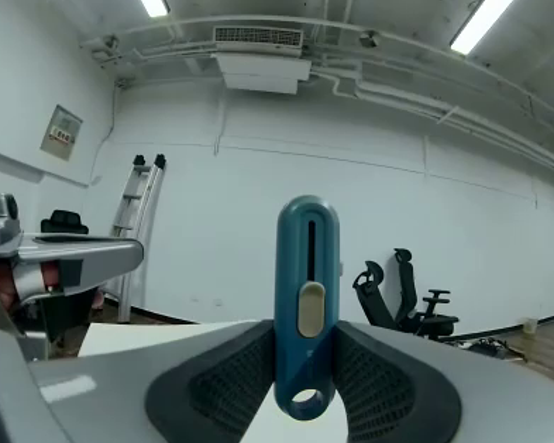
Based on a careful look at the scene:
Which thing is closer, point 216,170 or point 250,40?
point 250,40

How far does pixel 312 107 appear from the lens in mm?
6177

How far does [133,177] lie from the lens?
5.924 meters

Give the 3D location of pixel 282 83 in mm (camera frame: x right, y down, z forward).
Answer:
(96, -3745, 5382)

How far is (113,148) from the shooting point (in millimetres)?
6458

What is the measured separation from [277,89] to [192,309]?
21.214 feet

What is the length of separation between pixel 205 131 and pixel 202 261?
382.2 cm

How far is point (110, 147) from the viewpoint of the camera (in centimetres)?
648.0

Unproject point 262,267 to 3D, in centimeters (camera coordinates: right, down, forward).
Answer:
(-37.2, 117.6, 552.0)

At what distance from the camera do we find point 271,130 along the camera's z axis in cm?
613.2

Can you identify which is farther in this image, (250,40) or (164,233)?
(164,233)

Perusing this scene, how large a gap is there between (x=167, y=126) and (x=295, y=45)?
4.600 metres

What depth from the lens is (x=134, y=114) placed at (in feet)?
21.698

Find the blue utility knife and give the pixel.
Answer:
(308, 287)

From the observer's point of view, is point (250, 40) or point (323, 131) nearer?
point (250, 40)

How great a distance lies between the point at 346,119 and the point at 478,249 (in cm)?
586.8

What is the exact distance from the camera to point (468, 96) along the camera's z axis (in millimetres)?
5199

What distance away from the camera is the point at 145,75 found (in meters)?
6.364
